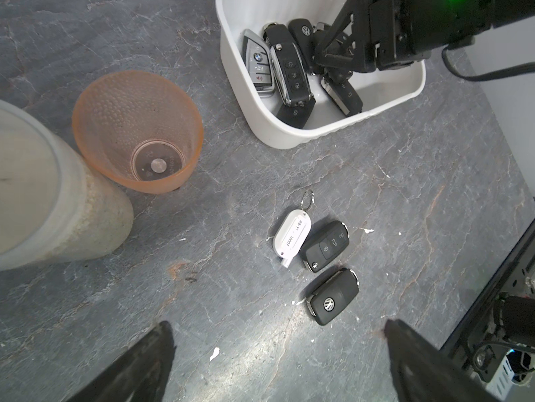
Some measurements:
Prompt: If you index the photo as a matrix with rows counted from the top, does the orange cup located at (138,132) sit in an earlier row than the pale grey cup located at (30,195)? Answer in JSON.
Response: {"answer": "yes"}

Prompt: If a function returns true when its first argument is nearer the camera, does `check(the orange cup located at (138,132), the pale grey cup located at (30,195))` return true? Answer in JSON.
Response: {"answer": "no"}

